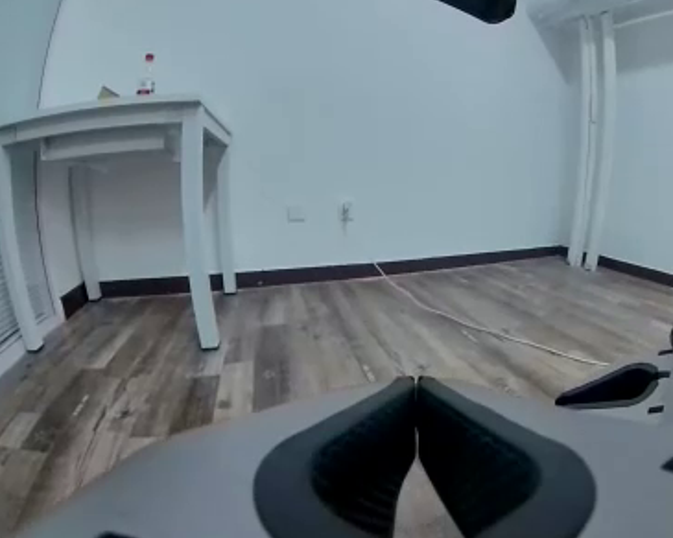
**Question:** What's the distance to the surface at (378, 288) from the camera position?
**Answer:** about 1.42 m

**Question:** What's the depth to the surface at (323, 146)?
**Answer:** about 1.35 m

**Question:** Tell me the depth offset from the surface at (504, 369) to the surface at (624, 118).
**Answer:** about 0.41 m

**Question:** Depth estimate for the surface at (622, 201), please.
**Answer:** about 1.27 m

